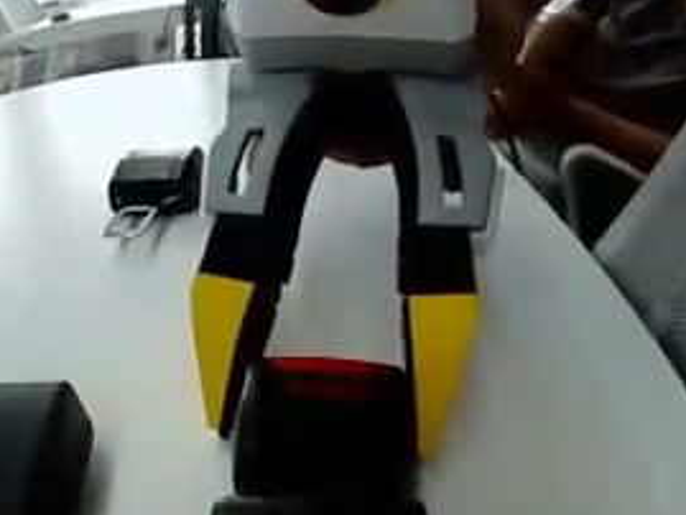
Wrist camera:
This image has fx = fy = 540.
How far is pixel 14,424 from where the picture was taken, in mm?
123 mm.
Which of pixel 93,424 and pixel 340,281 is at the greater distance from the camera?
Pixel 340,281.
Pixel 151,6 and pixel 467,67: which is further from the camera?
Pixel 151,6.
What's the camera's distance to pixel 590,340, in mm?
220 mm.
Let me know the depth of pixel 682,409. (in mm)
192 mm.
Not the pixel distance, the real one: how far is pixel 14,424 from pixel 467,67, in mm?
185 mm.
